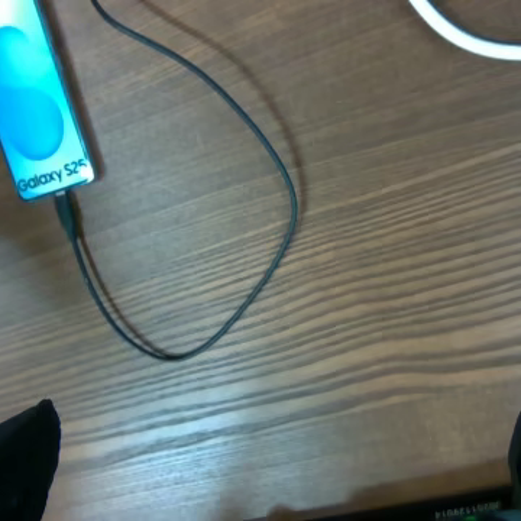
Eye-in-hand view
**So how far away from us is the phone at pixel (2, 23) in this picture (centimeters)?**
33

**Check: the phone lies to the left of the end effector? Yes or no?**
Yes.

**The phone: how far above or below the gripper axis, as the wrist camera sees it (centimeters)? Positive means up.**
9

